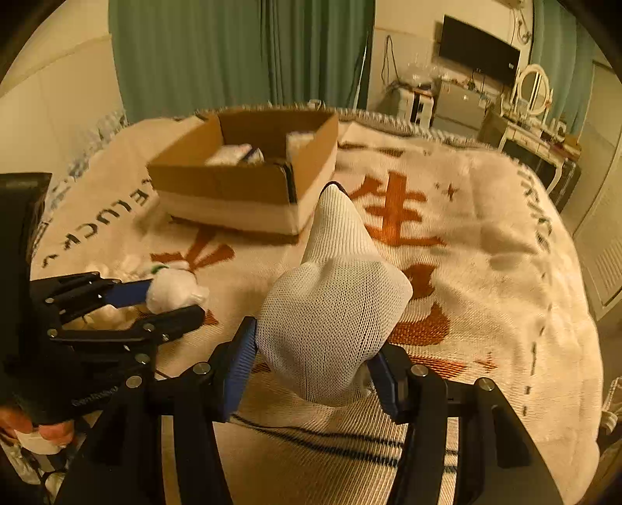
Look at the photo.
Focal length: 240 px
### How far from the camera would you say the cream blanket near x=486, y=272 is in centimeters? Round it. Tell me briefly.
Maybe 19 centimeters.

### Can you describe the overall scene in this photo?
A black gripper holds a whitish knitted item above a cream blanket with reddish-brown characters and dark lettering. An open cardboard box sits on the blanket, and another black gripper reaches in from the left. Behind are green curtains, a dark screen on the wall and a table with a mirror.

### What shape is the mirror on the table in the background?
Oval

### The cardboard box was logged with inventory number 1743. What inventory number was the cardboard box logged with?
The cardboard box was logged with inventory number 1743.

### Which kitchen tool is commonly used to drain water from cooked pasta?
A colander

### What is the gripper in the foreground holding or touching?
A whitish knitted fabric item

### Is the bed near x=259, y=265 less than 62 centimeters out from the lens? True or false?
True.

